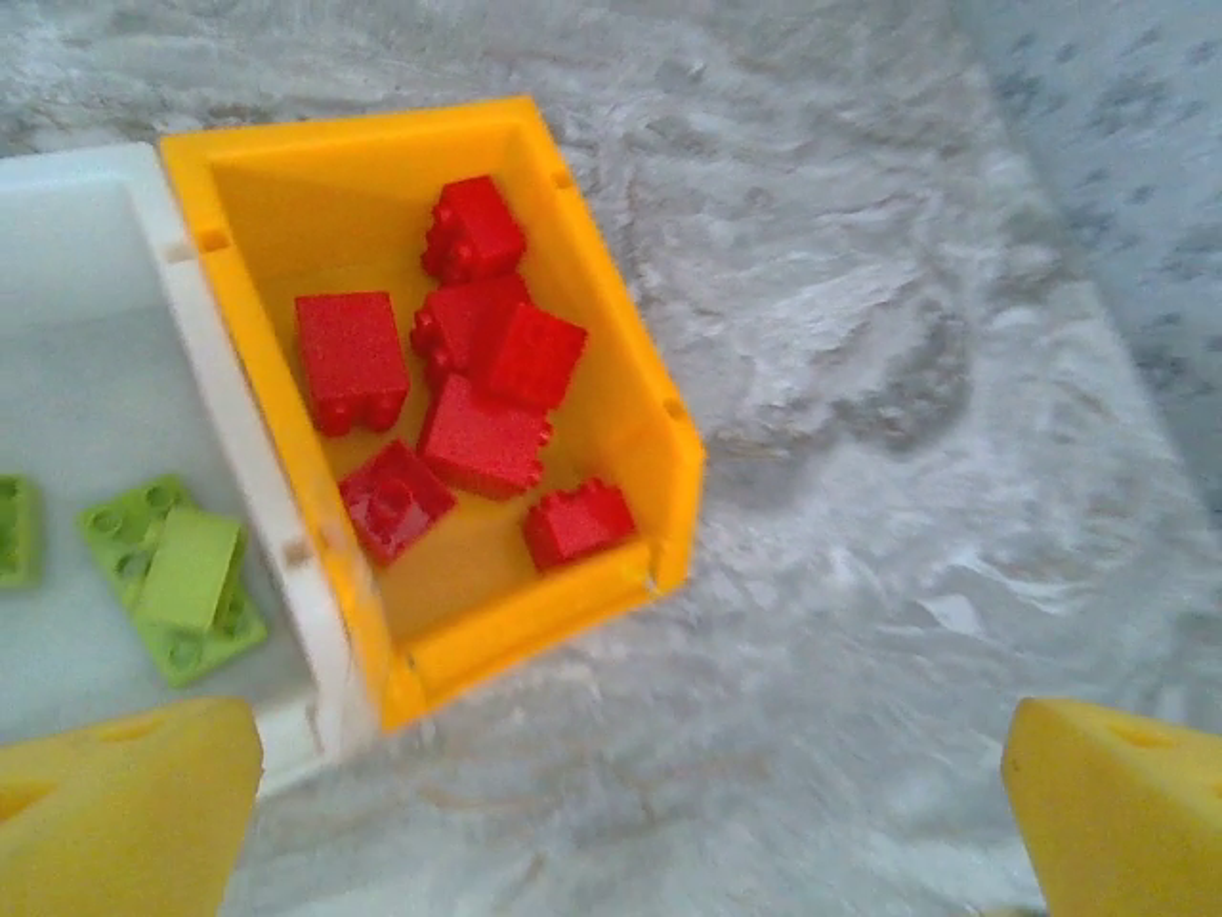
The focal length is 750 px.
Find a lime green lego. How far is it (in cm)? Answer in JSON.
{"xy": [20, 495], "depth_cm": 21.7}
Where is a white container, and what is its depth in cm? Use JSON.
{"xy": [125, 392], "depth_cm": 25.5}
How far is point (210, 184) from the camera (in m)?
0.208
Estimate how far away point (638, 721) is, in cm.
29.5
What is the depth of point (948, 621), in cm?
36.6
